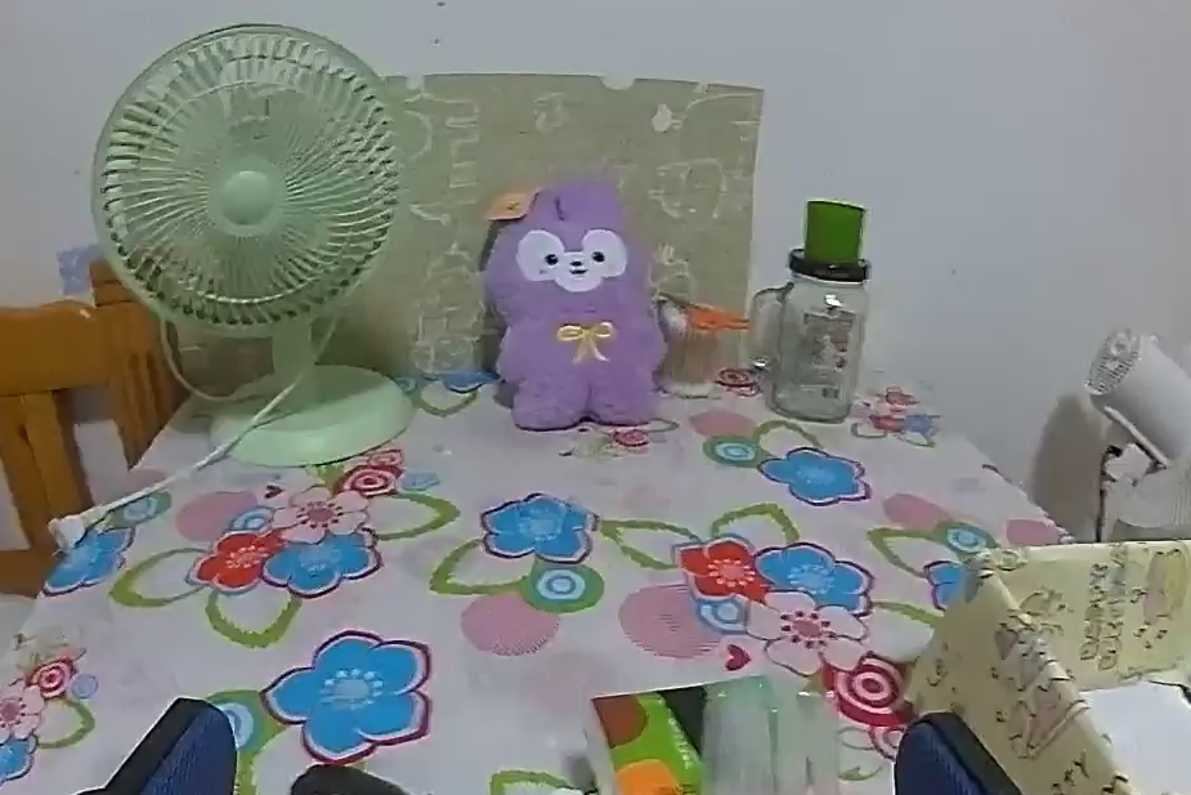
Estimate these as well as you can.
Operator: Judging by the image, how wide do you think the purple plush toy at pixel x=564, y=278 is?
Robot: About 125 millimetres.
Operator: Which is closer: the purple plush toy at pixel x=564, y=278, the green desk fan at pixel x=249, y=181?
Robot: The green desk fan.
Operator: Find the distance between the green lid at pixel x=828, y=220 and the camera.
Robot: About 601 millimetres.
